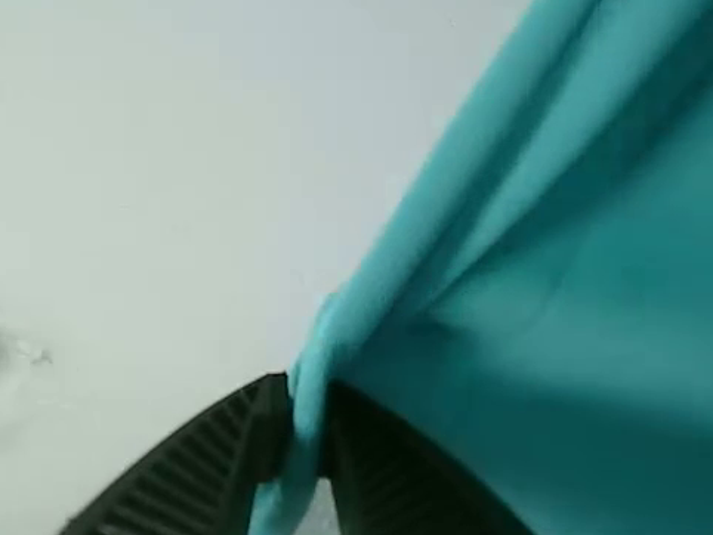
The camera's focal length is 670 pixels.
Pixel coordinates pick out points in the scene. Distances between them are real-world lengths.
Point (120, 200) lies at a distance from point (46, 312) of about 10.3 centimeters.
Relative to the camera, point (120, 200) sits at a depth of 44.0 centimeters.
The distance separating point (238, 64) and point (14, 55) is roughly 13.2 centimeters.
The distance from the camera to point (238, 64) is 41.2 centimeters.
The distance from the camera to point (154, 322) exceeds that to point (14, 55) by 9.2 centimeters.
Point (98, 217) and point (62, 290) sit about 6.2 centimeters from each other.
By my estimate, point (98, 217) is 44.3 centimeters from the camera.
